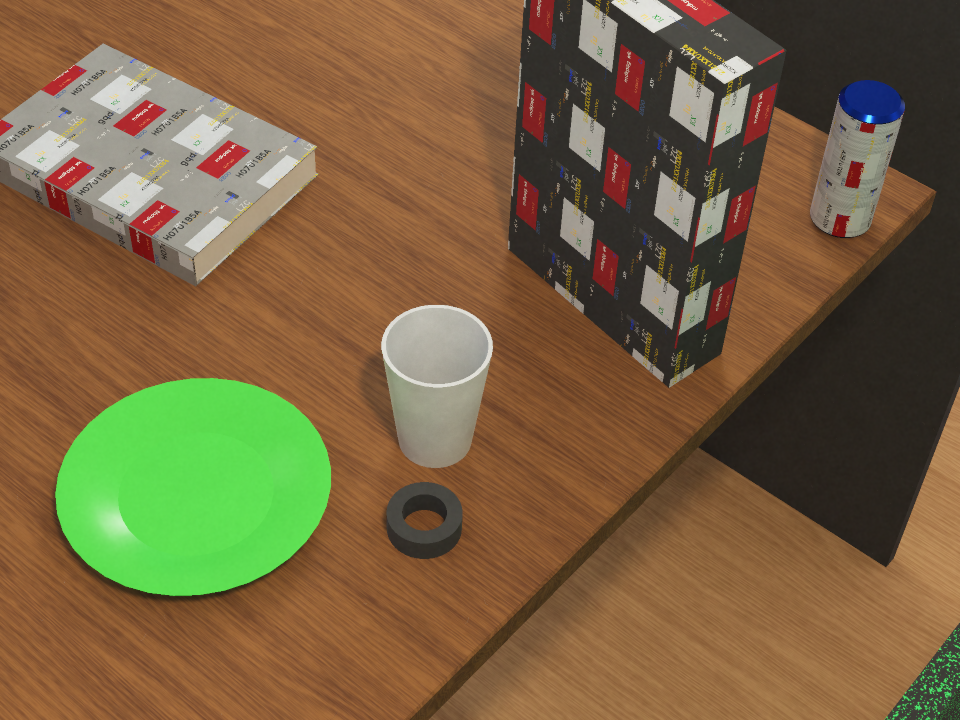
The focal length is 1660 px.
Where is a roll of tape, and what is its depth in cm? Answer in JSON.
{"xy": [422, 539], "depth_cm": 116.6}
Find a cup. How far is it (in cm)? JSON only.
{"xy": [436, 358], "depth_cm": 122.8}
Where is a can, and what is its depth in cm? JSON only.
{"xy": [856, 158], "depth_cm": 134.1}
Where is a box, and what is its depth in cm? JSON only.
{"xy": [641, 165], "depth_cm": 118.1}
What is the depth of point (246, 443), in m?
1.236
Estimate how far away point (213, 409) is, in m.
1.248
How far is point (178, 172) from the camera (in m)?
1.390
